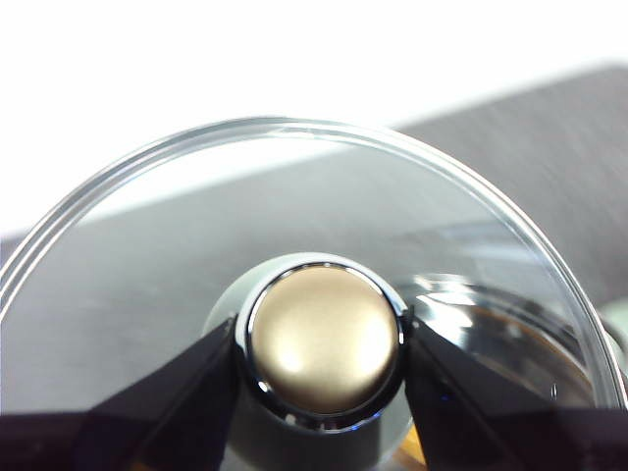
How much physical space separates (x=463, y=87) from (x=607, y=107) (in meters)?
0.26

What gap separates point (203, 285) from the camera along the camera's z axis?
1.990 ft

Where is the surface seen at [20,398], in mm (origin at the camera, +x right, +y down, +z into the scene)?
(-342, 185, 506)

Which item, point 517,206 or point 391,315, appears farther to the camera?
point 517,206

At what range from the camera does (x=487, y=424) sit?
75 millimetres

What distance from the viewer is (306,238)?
65.1 cm

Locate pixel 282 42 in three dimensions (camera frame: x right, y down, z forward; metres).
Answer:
(-0.057, -0.280, 0.647)

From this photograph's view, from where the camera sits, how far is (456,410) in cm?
8.8

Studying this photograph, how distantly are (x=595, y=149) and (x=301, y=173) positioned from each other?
47.7 centimetres

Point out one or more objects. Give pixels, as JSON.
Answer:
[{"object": "glass lid", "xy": [293, 206]}]

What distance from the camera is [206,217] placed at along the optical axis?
70.7 cm

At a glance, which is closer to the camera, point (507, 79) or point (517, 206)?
point (517, 206)

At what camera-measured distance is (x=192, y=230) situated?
2.260ft

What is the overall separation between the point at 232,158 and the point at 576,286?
642 mm

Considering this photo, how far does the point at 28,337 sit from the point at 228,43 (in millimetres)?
467

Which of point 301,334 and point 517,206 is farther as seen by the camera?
point 517,206

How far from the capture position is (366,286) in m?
0.11

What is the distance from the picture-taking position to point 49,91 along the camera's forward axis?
58.3 centimetres
